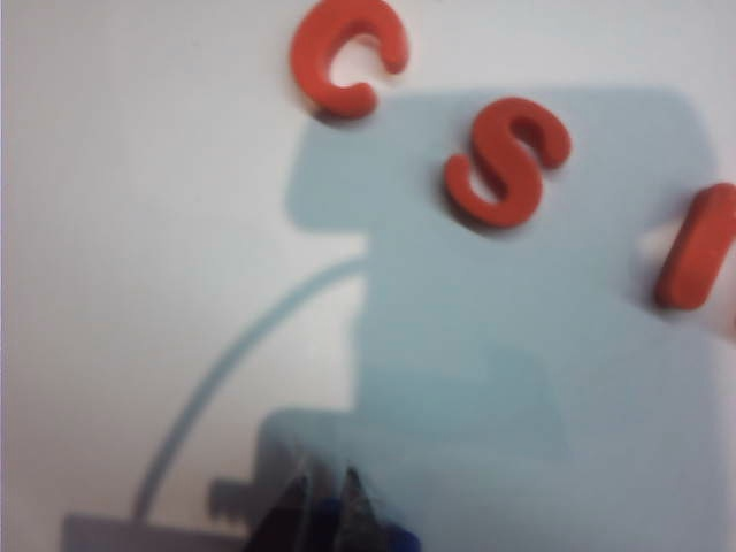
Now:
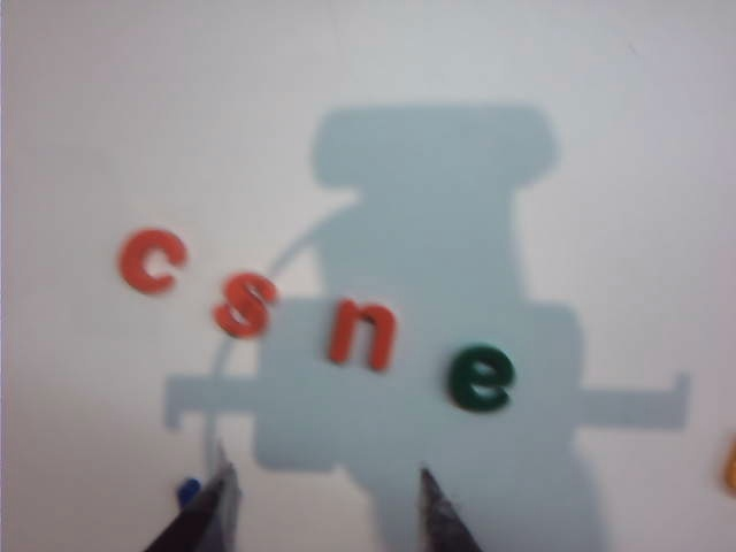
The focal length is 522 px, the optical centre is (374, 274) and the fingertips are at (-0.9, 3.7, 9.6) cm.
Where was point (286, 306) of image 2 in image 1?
[576, 177]
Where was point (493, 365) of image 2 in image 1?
out of view
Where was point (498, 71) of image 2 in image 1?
out of view
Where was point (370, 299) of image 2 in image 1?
out of view
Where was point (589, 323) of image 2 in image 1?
out of view
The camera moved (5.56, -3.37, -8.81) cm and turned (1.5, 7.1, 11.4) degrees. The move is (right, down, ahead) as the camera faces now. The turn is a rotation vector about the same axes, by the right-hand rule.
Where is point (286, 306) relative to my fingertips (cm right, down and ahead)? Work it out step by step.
Match in image 1: (576, 177)
Lens distortion: small
With the camera's turn undone = (576, 177) rotated by (-1.5, -7.1, -11.4) degrees = (484, 164)
Shift in x = 484 - 286 = 198 px
Pixels from centre = 484 - 374 = 110 px
Depth = (focal length · move right - pixels from centre · move ahead) / shift = (522 · 5.56 - 110 · (-8.81)) / 198 = (2902.32 - (-969.1)) / 198 = 3871.42 / 198 = 19.6 cm
Right of the camera = (x - centre x) · depth / focal length = (286 - 374) · 19.6 / 522 = -3.3 cm
Down from the camera = (y - centre y) · depth / focal length = (306 - 274) · 19.6 / 522 = 1.2 cm
Offset = (right, down, depth) - fingertips = (-3.3, 1.2, 19.6) - (-0.9, 3.7, 9.6) = (-2.4, -2.5, 10.0) cm
Between the fingers? no
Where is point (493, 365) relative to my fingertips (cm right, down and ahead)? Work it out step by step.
Match in image 1: out of view, so can't triangulate
Estimated depth ≈ 18.5 cm
Right of the camera = (x - centre x) · depth / focal length = (493 - 374) · 18.5 / 522 = 4.2 cm
Down from the camera = (y - centre y) · depth / focal length = (365 - 274) · 18.5 / 522 = 3.2 cm
Offset = (right, down, depth) - fingertips = (4.2, 3.2, 18.5) - (-0.9, 3.7, 9.6) = (5.1, -0.5, 8.9) cm
Between the fingers? no
